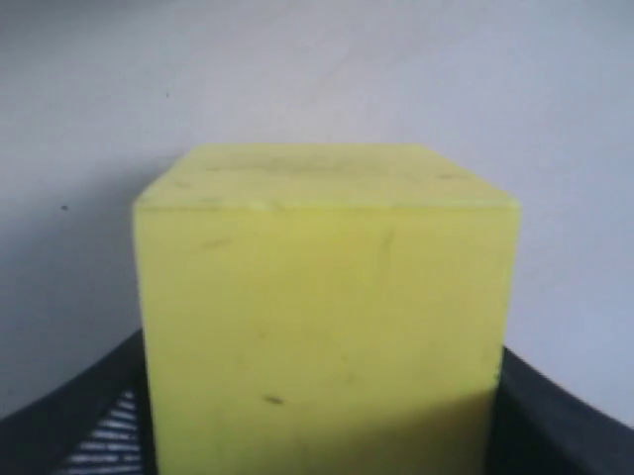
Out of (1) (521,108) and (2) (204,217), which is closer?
(2) (204,217)

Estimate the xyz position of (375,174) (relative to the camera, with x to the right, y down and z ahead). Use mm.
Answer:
(11, -7, 88)

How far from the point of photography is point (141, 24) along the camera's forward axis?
0.12 m

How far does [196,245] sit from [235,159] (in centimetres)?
3.7

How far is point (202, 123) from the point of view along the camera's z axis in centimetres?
13.6

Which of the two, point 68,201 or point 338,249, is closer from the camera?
point 338,249

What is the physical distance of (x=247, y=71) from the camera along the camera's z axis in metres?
0.13

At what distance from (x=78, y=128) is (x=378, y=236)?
0.10m

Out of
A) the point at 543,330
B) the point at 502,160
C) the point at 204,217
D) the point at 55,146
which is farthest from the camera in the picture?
the point at 543,330

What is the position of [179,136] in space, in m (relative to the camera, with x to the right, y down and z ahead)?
(-0.038, -0.022, 0.137)

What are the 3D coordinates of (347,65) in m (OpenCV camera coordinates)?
(0.009, -0.042, 0.136)

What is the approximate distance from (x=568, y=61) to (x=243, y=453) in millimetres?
140

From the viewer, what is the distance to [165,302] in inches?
2.72

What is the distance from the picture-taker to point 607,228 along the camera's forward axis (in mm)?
172

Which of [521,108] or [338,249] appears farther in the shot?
[521,108]

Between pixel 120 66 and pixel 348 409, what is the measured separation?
102mm

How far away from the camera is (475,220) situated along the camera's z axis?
0.07m

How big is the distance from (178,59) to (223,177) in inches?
2.44

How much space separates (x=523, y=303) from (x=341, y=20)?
120 mm

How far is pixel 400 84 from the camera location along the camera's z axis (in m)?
0.14

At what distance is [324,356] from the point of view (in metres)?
0.07

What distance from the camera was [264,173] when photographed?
3.39 inches

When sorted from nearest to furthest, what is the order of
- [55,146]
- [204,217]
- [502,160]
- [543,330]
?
[204,217] < [55,146] < [502,160] < [543,330]
